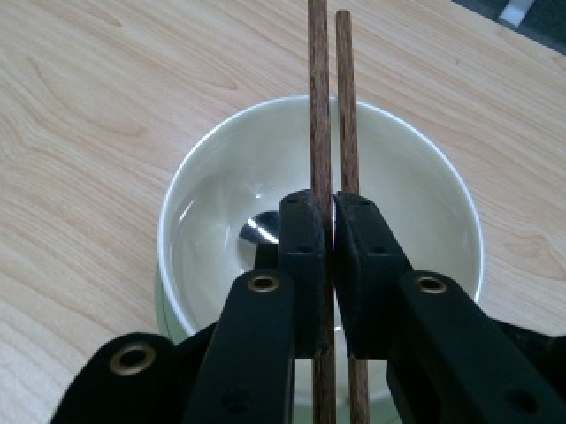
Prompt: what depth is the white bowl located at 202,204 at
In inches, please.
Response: 6.5 inches

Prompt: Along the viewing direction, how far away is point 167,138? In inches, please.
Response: 9.3 inches

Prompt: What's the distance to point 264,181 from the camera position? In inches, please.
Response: 7.7 inches

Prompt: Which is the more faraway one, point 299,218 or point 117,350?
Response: point 299,218

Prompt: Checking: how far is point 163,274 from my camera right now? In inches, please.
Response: 5.1 inches

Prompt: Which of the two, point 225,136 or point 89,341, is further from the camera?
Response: point 89,341

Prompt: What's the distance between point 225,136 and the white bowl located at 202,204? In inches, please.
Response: 1.2 inches

